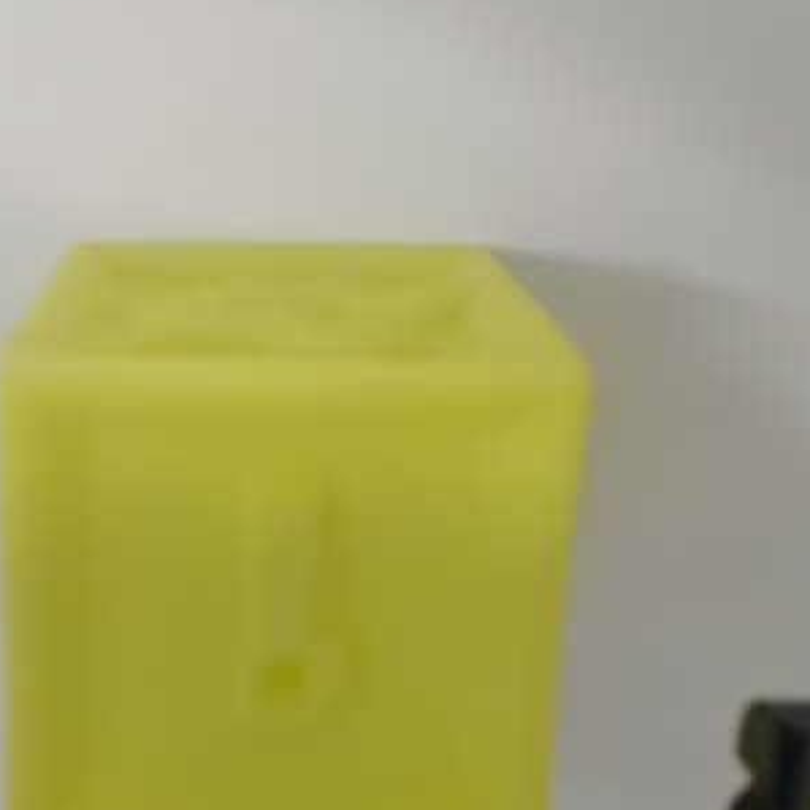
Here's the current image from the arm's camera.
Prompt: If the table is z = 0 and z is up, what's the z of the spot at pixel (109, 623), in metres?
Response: 0.049

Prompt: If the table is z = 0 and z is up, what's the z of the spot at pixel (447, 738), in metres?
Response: 0.048

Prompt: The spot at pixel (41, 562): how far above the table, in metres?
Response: 0.049

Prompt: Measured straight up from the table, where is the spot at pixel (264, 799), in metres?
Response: 0.048

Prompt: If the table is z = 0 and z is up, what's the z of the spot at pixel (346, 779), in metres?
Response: 0.048

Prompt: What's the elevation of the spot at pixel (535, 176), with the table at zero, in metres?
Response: 0.000

